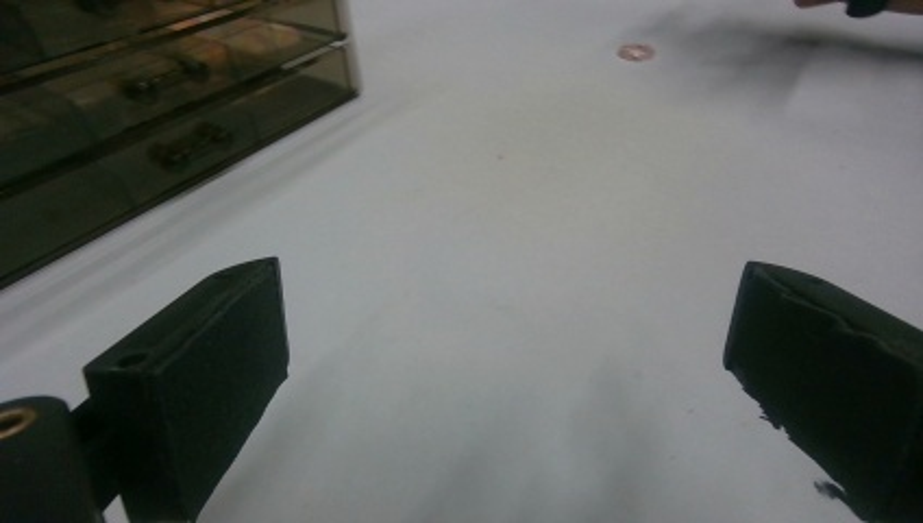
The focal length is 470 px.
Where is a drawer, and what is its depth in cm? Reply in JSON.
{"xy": [53, 214], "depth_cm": 19.4}
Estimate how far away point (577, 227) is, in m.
0.216
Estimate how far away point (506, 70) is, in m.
0.342
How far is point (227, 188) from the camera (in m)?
0.239
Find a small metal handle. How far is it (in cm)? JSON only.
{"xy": [210, 136], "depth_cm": 23.6}
